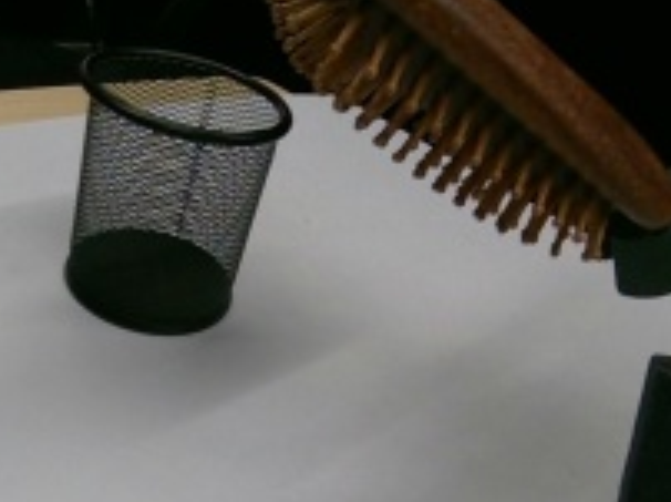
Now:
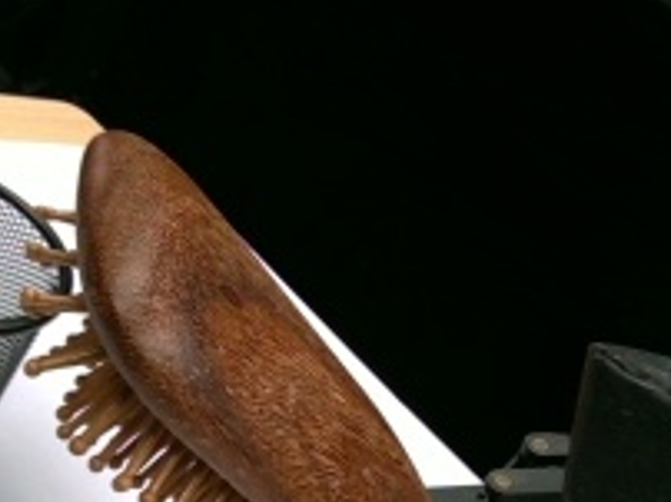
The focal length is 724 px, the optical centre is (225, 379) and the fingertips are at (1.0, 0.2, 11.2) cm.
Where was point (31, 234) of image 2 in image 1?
[253, 95]
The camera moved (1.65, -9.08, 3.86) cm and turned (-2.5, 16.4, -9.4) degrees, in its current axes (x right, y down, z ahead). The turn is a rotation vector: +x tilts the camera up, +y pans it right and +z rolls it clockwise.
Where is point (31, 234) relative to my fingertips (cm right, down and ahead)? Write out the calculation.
Match in image 1: (253, 95)
Lens distortion: small
Corrected for the turn = (253, 95) rotated by (2.5, -16.4, 9.4) degrees = (93, 43)
Parallax in y = 43 - 234 = -191 px
Pixels from centre = 43 - 379 = -336 px
Depth = (focal length * move down - pixels from centre * move ahead) / parallax = (724 * (-9.08) - (-336) * 3.86) / (-191) = (-6573.92 - (-1296.96)) / (-191) = -5276.96 / (-191) = 27.6 cm
Right of the camera = (x - centre x) * depth / focal length = (31 - 225) * 27.6 / 724 = -7.4 cm
Down from the camera = (y - centre y) * depth / focal length = (234 - 379) * 27.6 / 724 = -5.5 cm
Offset = (right, down, depth) - fingertips = (-7.4, -5.5, 27.6) - (1.0, 0.2, 11.2) = (-8.4, -5.7, 16.4) cm
Between the fingers? no
